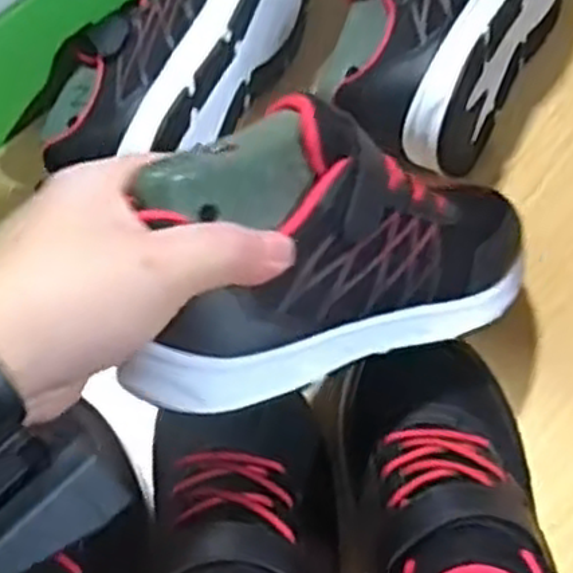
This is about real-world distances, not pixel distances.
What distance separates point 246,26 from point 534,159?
18.7cm

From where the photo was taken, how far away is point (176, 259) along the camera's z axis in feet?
1.02

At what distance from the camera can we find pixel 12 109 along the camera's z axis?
562mm

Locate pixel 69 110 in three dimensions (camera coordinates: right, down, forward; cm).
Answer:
(-12.8, -10.2, 53.3)

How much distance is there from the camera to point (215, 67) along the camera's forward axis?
1.681 feet

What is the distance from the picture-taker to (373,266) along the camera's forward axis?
37.7cm

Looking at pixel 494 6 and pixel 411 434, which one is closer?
pixel 411 434

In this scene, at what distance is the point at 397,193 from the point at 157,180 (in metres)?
0.11

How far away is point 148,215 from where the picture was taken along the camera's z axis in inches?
12.99

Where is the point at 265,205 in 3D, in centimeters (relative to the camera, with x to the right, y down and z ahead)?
(-0.9, -3.1, 35.6)

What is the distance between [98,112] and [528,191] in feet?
0.82

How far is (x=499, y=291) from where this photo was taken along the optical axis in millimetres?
426

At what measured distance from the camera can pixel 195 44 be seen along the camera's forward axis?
1.654 ft

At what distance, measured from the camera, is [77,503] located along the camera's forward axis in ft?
0.98

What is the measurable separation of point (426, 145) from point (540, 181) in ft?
0.28

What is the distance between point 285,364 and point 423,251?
3.41 inches

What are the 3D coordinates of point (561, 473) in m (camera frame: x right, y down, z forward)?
(0.139, 0.095, 0.456)

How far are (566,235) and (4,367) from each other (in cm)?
34.7

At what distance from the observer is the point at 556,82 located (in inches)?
22.76
